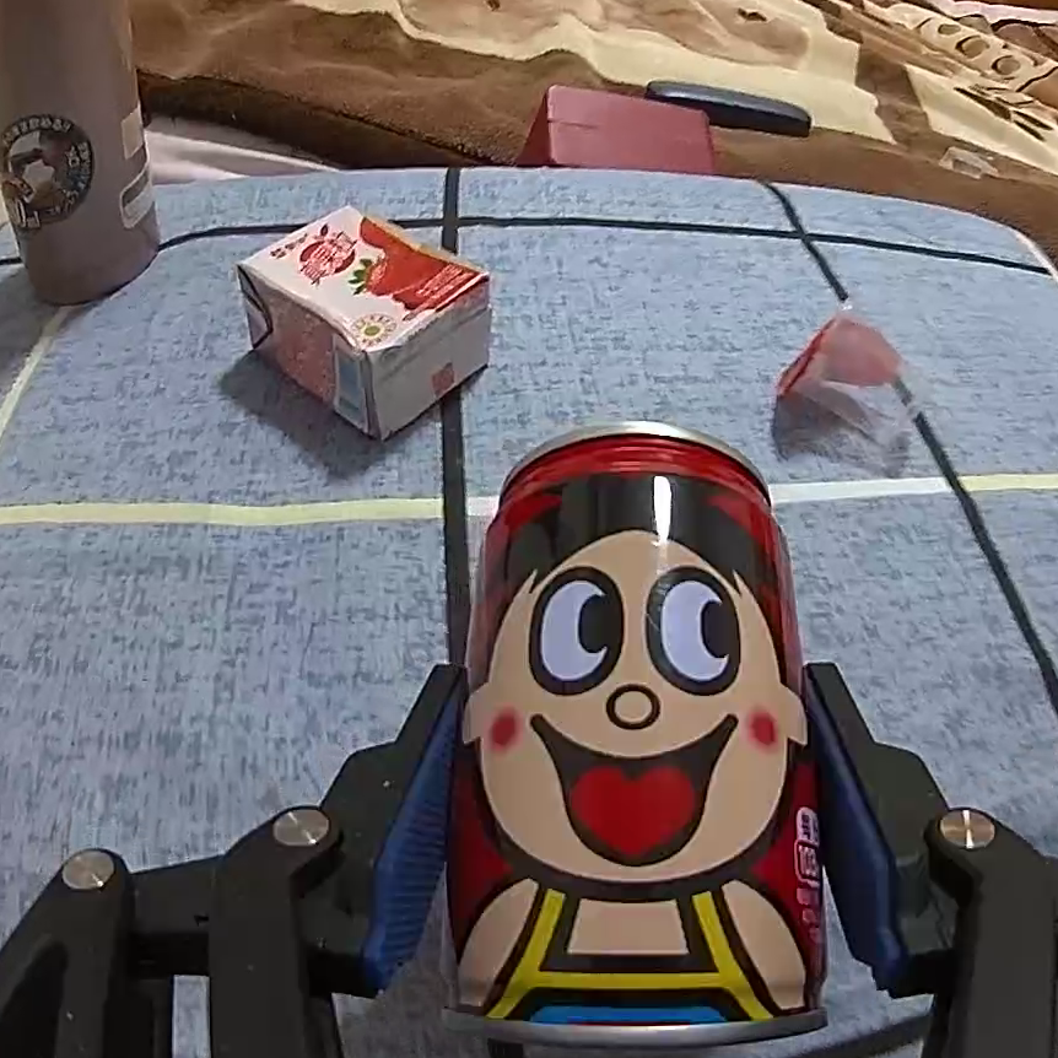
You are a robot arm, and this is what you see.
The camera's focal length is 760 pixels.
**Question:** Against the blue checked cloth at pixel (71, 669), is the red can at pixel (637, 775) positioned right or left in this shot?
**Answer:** right

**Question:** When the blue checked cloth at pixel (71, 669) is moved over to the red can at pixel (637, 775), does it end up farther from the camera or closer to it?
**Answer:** closer

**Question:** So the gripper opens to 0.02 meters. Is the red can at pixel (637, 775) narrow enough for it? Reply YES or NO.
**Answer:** NO

